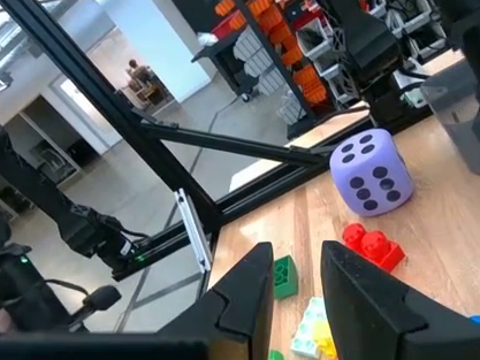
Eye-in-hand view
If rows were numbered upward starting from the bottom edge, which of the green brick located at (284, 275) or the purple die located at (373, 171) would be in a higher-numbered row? the purple die
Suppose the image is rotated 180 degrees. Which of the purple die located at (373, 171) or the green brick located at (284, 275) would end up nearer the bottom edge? the purple die
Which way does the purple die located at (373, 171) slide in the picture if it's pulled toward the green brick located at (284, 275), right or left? left
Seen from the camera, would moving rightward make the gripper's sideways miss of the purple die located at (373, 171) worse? no
